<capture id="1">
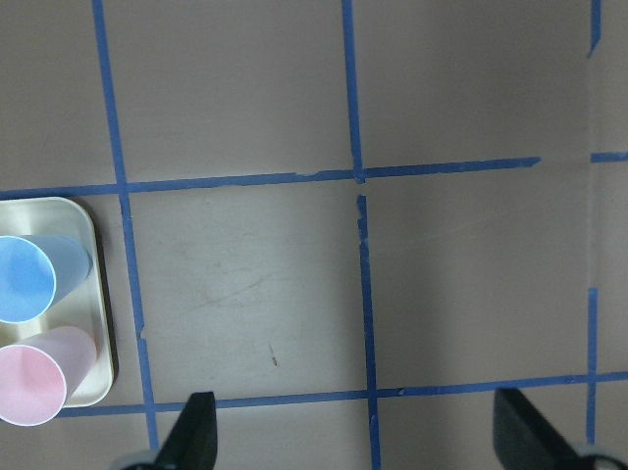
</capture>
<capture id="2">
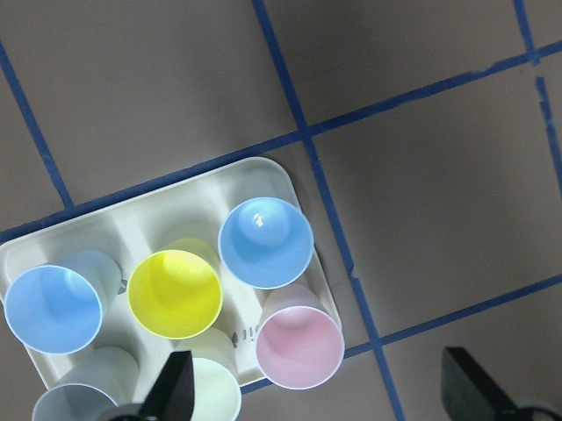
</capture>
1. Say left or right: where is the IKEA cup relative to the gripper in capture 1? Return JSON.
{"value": "left"}
